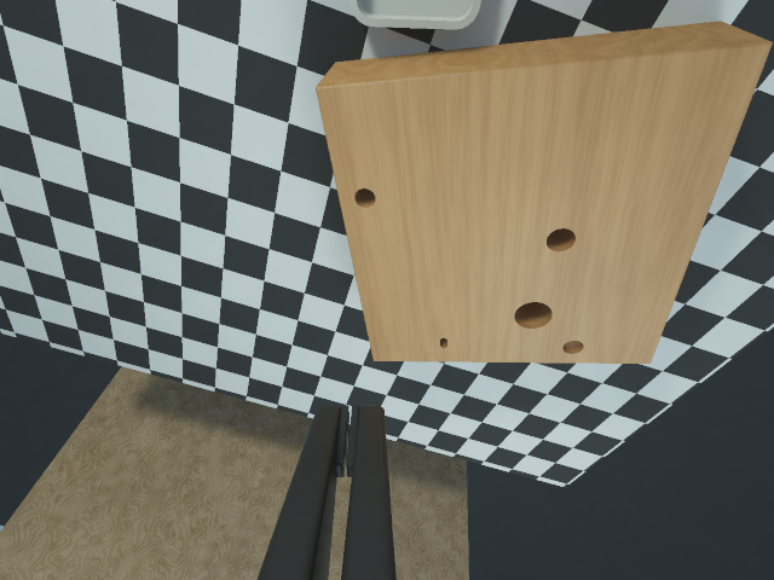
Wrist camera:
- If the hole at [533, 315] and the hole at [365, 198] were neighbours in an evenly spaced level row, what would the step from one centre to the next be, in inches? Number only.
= 4.4
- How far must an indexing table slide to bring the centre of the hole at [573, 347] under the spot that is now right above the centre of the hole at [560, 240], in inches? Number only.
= 3.0
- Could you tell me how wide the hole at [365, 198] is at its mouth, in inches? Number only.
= 0.4
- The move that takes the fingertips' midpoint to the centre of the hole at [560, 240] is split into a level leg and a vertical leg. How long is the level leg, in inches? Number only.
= 3.2
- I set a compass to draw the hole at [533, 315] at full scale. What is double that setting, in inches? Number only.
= 0.8
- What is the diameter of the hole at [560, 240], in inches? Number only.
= 0.5
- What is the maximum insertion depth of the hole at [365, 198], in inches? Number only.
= 0.5
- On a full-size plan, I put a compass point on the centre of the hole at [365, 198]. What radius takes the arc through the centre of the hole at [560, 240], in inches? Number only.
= 3.7
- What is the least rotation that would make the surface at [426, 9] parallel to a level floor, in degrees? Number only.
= 0
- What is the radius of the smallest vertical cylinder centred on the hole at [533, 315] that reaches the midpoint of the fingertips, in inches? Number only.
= 4.0
